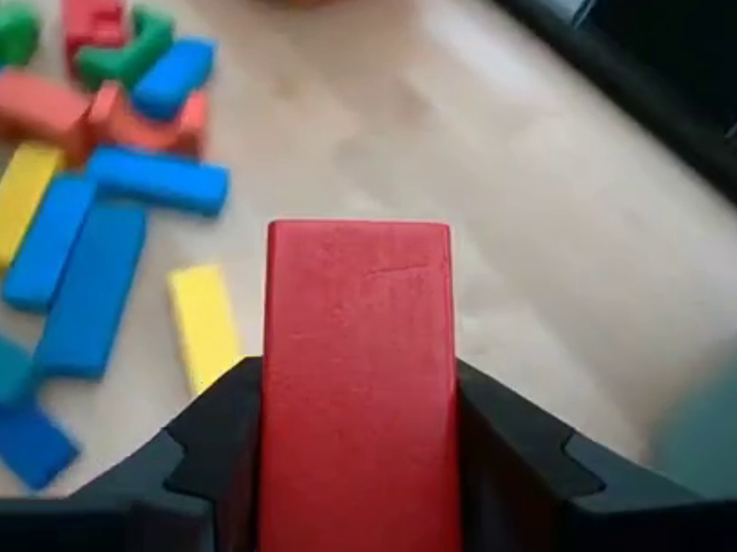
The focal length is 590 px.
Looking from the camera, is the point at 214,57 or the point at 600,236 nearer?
the point at 600,236

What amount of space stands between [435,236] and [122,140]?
0.270m

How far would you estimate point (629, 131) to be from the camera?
15.90 inches

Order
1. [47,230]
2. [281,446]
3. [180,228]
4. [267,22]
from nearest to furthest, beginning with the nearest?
1. [281,446]
2. [47,230]
3. [180,228]
4. [267,22]

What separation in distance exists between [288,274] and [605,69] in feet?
1.264

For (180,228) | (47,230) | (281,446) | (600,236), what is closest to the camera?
(281,446)

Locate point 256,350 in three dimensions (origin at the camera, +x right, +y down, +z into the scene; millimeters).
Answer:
(-54, 36, 279)

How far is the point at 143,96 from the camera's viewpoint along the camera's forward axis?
1.047ft

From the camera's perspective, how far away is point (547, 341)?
12.21 inches

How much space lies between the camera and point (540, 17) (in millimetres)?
433

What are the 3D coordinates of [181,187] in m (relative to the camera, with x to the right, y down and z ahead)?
(-0.100, -0.047, 0.304)

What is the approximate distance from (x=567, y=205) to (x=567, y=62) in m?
0.130

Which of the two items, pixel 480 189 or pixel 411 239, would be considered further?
pixel 480 189

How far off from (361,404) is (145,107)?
0.289 m

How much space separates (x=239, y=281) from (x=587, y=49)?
11.38 inches

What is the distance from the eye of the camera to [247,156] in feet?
1.125

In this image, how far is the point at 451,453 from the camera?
8.9 centimetres

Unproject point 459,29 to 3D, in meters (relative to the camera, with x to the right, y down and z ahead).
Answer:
(0.064, -0.178, 0.437)

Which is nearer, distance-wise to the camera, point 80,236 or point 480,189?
point 80,236

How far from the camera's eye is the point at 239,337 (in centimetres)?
28.1

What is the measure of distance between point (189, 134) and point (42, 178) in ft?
0.266

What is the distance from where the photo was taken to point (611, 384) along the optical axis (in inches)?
11.93

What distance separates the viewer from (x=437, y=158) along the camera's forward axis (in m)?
0.366
